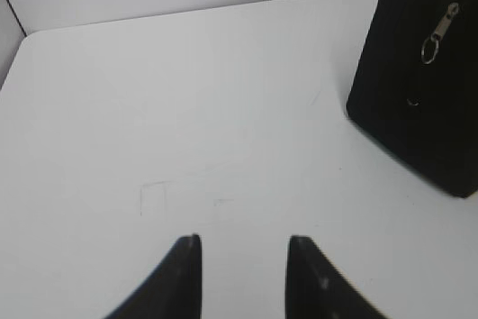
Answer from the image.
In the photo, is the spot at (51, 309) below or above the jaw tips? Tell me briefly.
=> The spot at (51, 309) appears below the jaw tips in the photo.
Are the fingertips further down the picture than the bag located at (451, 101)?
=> Yes.
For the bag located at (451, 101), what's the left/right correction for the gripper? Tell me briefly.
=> Just about 0.175 m right.
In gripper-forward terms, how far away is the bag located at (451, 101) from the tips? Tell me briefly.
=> Around 0.261 m to go.
